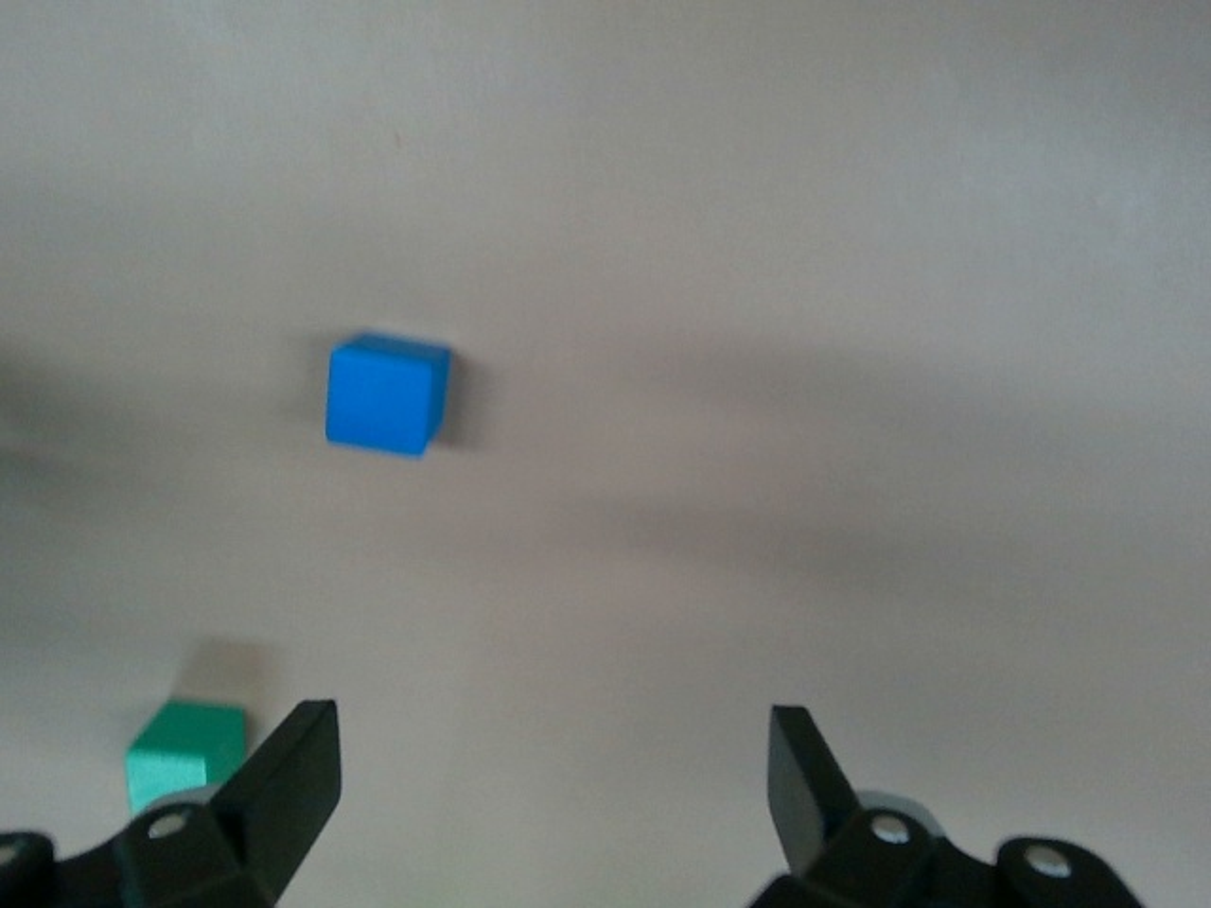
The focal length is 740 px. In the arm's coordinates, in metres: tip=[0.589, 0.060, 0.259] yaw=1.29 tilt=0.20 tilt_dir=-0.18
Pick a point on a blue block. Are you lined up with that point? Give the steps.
Blue block: pixel (386, 394)
Going straight down, the gripper lands at: (576, 415)
Error right in the picture ≈ -0.091 m
Error up in the picture ≈ 0.027 m
Picture right, in the arm's axes = (cos(yaw), sin(yaw)) = (cos(1.29), sin(1.29)) = (0.277, 0.961)
Picture up, in the arm's axes = (-sin(yaw), cos(yaw)) = (-0.961, 0.277)
Move = error right × picture right + error up × picture up = -0.091 × (0.277, 0.961) + 0.027 × (-0.961, 0.277) = (-0.051, -0.080) m
Target = tip + move = (0.589, 0.060) + (-0.051, -0.080) = (0.538, -0.020) m
Length of the move = √((-0.051)² + (-0.080)²) = 0.095 m
Lined up (within 0.02 m)? 0.095 ≥ 0.02, so no
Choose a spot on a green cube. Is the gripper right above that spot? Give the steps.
Green cube: pixel (186, 748)
Going straight down, the gripper lands at: (576, 415)
Error right in the picture ≈ -0.245 m
Error up in the picture ≈ -0.201 m
Picture right, in the arm's axes = (cos(yaw), sin(yaw)) = (cos(1.29), sin(1.29)) = (0.277, 0.961)
Picture up, in the arm's axes = (-sin(yaw), cos(yaw)) = (-0.961, 0.277)
Move = error right × picture right + error up × picture up = -0.245 × (0.277, 0.961) + (-0.201) × (-0.961, 0.277) = (0.125, -0.291) m
Target = tip + move = (0.589, 0.060) + (0.125, -0.291) = (0.714, -0.231) m
Length of the move = √(0.125² + (-0.291)²) = 0.317 m
Lined up (within 0.02 m)? 0.317 ≥ 0.02, so no
